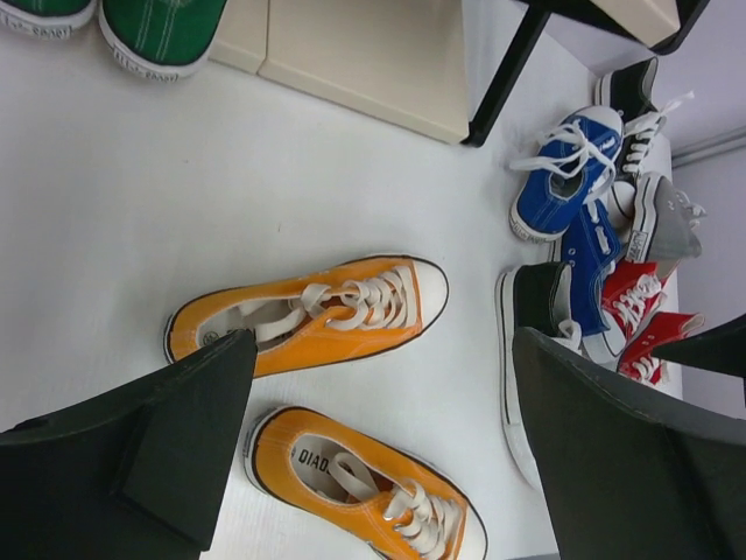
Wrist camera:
Operator: If this shot were displayed unmirrored, unlike a selfie preview, is the white toe cap located at (x=431, y=279) on the right or left of the orange shoe located at (x=309, y=461)?
Robot: right
Operator: In the camera image, with column numbers increasing leftward, does the orange shoe located at (x=309, y=461) have a smaller or larger column number than the gripper?
Robot: larger
Operator: Which way should I push the green shoe located at (x=159, y=40) to get it farther from the white toe cap located at (x=431, y=279): right or left, from the camera's view?
Robot: left
Operator: If the screen darkens row by row starting at the top, which of the black shoe located at (x=532, y=294) or the orange shoe located at (x=309, y=461) goes dark first?
Robot: the black shoe
Operator: Zoomed in at the top of this image and scrolling down, which of the green shoe located at (x=159, y=40) or the orange shoe located at (x=309, y=461) comes into view first?
Robot: the green shoe
Operator: Suppose the green shoe located at (x=159, y=40) is moved to where the black shoe located at (x=532, y=294) now sits. Which way does it go in the image, left or right?
Robot: right
